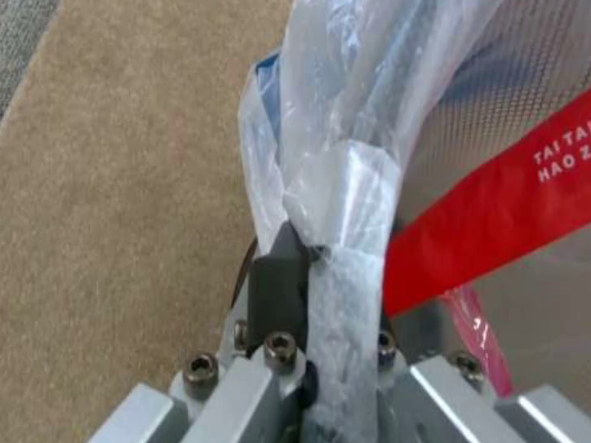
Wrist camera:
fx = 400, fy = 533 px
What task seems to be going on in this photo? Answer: The gripper seems to be grasping or handling plastic packaging.
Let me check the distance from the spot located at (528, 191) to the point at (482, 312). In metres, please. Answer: 0.075 metres
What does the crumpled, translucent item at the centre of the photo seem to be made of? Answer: It seems to be made of thin, flexible plastic.
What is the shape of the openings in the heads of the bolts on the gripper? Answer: The openings in the bolt heads appear to be hexagonal.
